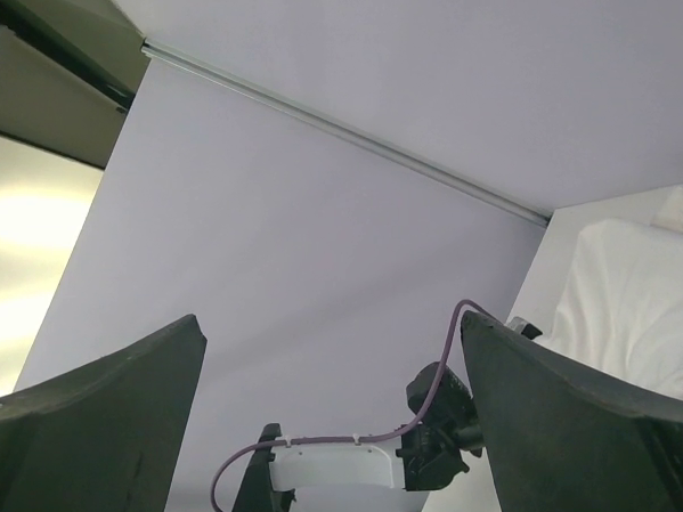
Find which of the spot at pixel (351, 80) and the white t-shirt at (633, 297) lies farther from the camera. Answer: the spot at pixel (351, 80)
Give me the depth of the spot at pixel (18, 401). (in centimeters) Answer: 7.3 cm
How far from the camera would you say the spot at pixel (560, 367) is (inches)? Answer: 3.7 in
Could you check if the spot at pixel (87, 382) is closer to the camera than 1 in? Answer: no
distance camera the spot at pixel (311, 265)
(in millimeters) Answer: 980 mm
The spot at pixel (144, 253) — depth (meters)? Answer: 0.980 m
